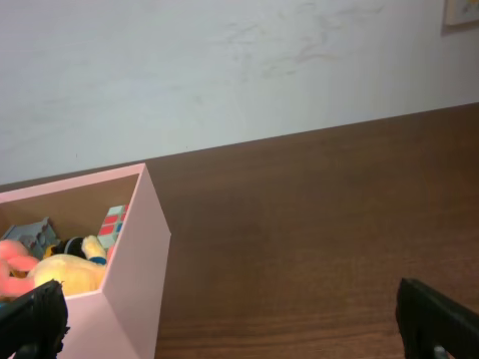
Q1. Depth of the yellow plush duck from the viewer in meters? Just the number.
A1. 0.289

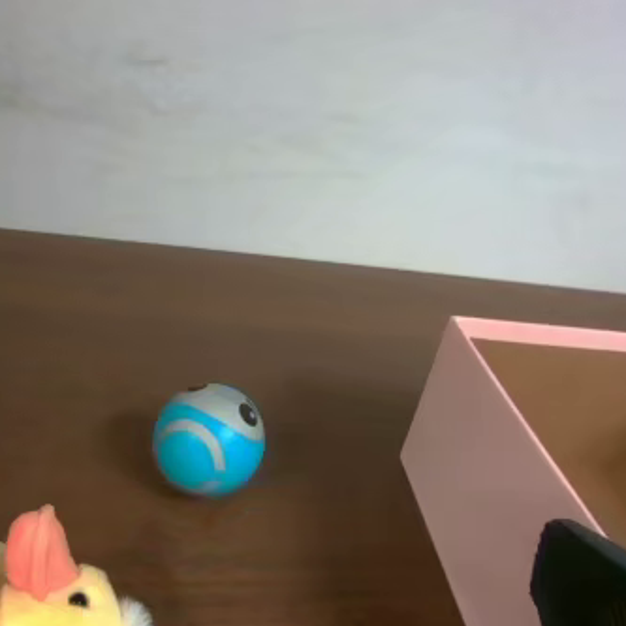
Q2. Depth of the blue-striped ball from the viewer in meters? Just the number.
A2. 0.297

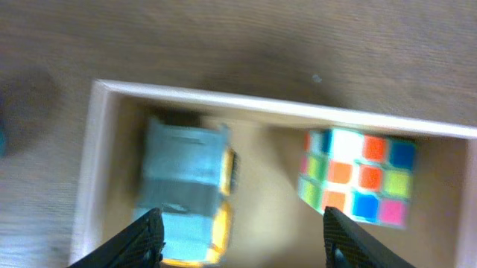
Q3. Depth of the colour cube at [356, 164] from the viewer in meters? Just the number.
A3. 0.155

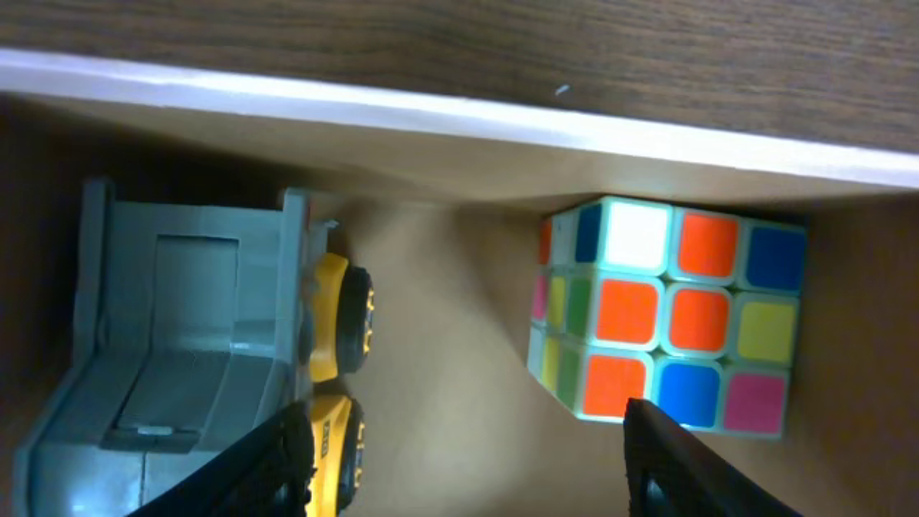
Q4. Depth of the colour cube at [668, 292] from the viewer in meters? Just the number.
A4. 0.117

